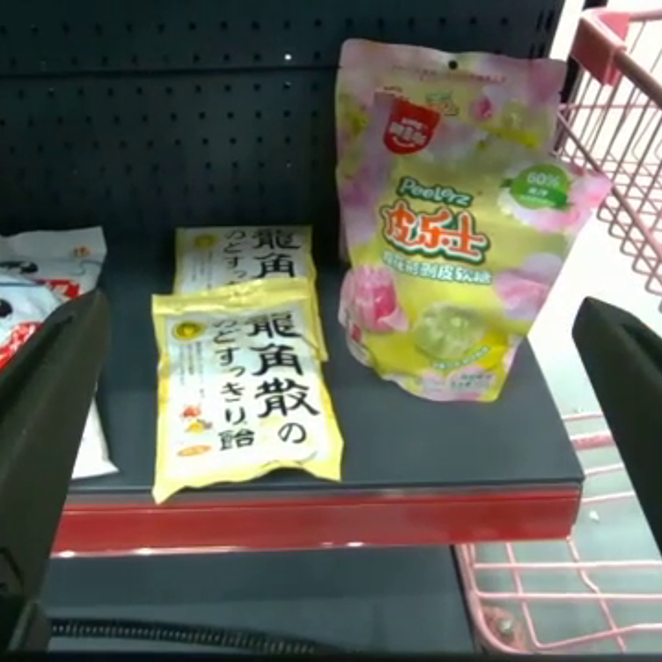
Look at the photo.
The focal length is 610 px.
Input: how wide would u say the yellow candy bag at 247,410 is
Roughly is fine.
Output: ~113mm
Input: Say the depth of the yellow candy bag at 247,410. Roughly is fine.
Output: ~410mm
